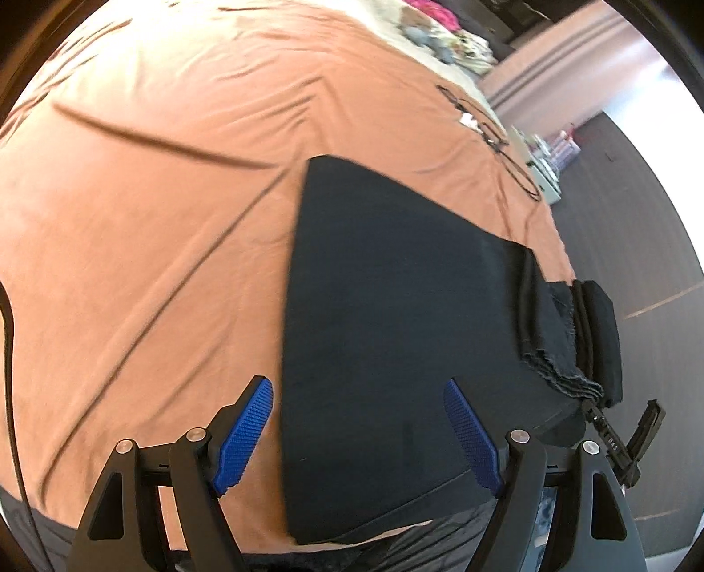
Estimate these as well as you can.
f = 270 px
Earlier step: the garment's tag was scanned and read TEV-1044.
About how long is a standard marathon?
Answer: A standard marathon is about 42.2 kilometres long.
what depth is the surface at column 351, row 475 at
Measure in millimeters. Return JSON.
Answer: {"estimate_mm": 145}
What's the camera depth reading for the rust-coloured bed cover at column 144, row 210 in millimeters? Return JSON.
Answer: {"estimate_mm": 148}
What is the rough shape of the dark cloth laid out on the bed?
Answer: It is roughly four-sided, with a rounded corner at the top.
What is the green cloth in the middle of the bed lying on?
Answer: The cloth is black, not green; it lies on an orange sheet.
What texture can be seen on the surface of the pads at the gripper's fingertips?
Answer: The pads have fine parallel ridges.
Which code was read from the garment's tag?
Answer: TEV-1044
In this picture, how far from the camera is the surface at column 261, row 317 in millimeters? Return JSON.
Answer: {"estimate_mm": 168}
